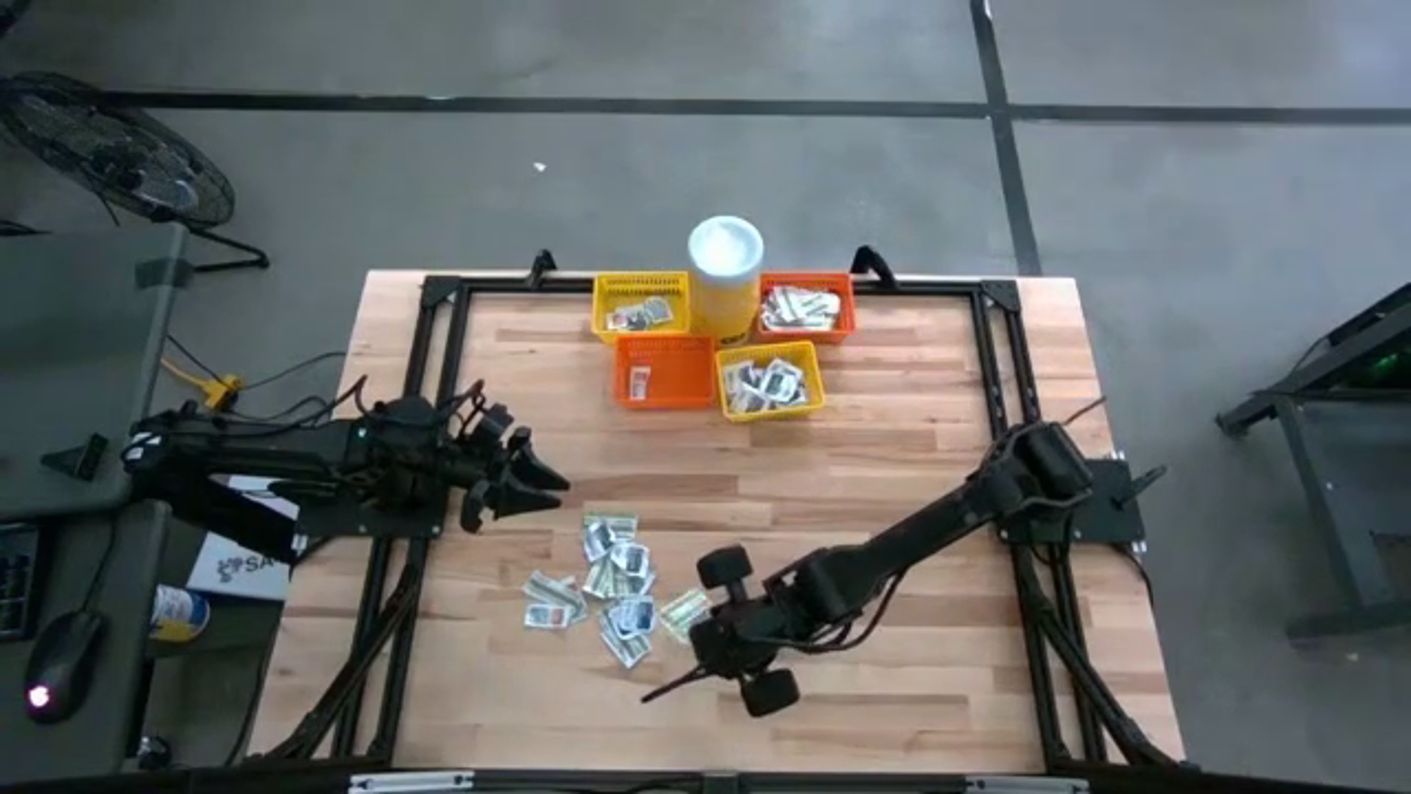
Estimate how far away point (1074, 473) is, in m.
0.663
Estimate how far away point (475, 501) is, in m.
0.778
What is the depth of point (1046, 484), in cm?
67.8
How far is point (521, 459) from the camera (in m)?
0.892
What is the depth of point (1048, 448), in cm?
67.6
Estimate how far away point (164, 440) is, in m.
0.842
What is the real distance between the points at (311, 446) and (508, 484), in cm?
23.7
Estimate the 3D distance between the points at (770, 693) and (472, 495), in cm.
39.9
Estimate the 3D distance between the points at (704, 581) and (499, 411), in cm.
31.8
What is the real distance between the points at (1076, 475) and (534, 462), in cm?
61.4
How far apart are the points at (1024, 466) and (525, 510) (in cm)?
55.8
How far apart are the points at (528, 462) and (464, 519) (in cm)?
12.5
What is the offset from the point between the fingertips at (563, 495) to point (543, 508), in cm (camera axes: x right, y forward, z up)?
-1.9, -2.3, -1.3
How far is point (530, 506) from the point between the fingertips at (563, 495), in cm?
4.5
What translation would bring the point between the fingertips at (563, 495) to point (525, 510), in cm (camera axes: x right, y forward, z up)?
-4.0, -2.6, -1.5
